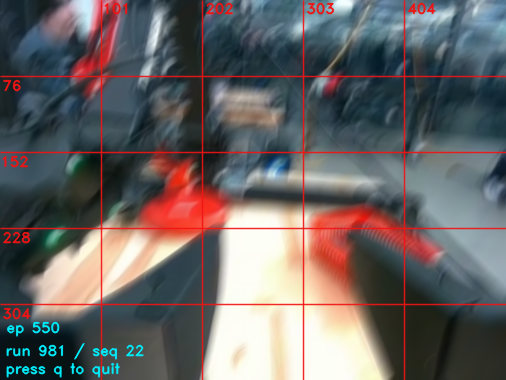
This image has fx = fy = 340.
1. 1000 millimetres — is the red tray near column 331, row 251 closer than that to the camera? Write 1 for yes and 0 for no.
1
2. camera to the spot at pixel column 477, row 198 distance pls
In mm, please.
3239 millimetres.
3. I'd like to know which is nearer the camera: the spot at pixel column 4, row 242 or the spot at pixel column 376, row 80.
The spot at pixel column 4, row 242.
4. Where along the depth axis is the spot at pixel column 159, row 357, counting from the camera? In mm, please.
57 millimetres.
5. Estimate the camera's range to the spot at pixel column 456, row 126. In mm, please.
4504 millimetres.
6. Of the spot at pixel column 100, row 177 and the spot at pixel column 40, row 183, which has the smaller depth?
The spot at pixel column 40, row 183.
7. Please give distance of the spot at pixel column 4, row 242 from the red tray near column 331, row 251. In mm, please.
366 millimetres.
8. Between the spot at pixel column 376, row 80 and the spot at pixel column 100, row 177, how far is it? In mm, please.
4304 millimetres.
